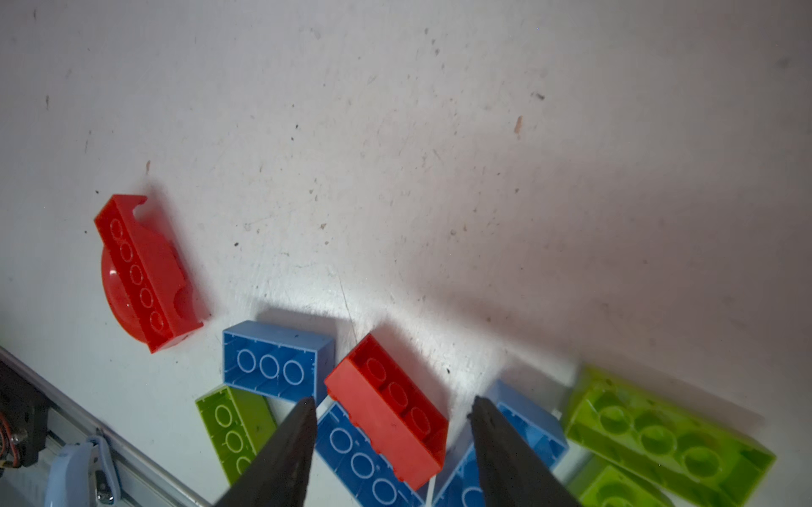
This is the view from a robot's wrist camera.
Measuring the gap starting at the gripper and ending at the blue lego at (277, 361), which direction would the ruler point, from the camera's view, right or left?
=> left
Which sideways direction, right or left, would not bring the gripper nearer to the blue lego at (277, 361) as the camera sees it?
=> right
